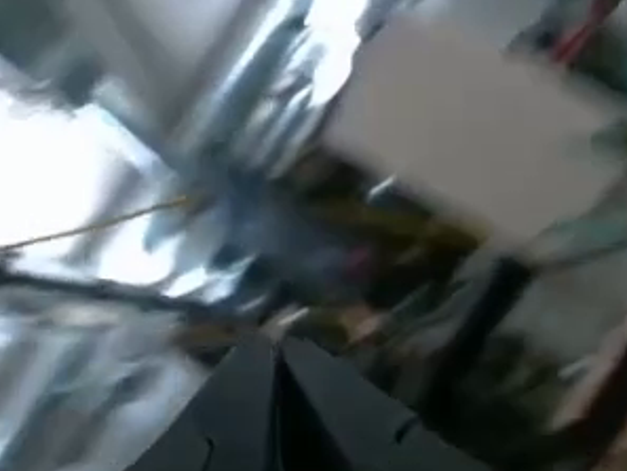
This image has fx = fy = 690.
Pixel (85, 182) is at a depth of 3.20 m.
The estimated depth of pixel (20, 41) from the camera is 2.66 m.
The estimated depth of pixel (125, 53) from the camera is 3.20 m.
